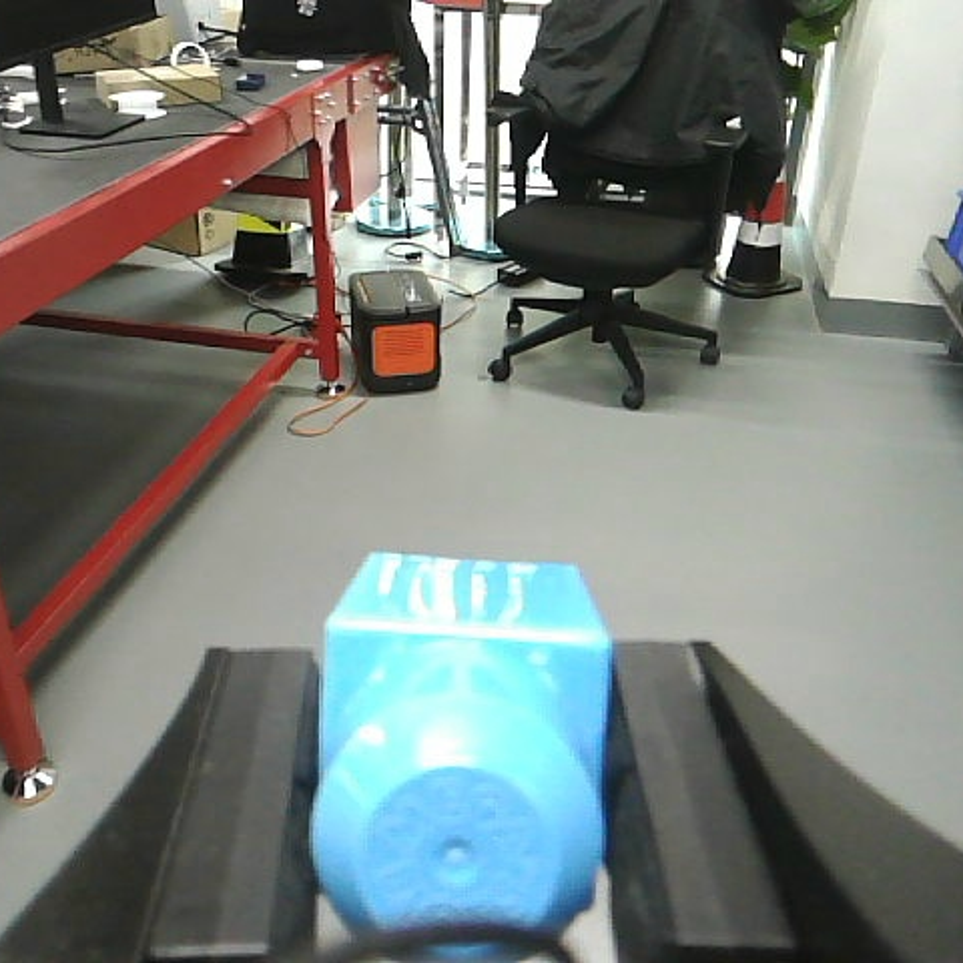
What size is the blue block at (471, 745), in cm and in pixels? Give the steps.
Physical span ≈ 2.7 cm
Edge pixels: (321, 739), (601, 752)
Apparent span = √((601 − 321)² + (752 − 739)²) = 280 px
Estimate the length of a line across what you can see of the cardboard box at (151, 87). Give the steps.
Physical span ≈ 24.0 cm
Edge pixels: (97, 91), (219, 82)
Apparent span = √((219 − 97)² + (91 − 82)²) = 122 px
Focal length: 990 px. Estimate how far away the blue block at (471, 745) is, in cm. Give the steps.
Distance = focal length × physical span ÷ apparent span = 990 × 2.7 ÷ 280 = 9.5 cm
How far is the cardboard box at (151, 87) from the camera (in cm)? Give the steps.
Distance = focal length × physical span ÷ apparent span = 990 × 24.0 ÷ 122 = 194.8 cm
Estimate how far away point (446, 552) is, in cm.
200.6
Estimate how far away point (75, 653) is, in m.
1.763
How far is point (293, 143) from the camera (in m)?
2.117
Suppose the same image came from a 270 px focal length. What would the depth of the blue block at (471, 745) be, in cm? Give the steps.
Distance = focal length × physical span ÷ apparent span = 270 × 2.7 ÷ 280 = 2.6 cm
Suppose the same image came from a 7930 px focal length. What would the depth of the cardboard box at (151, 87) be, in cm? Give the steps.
Distance = focal length × physical span ÷ apparent span = 7930 × 24.0 ÷ 122 = 1560.0 cm
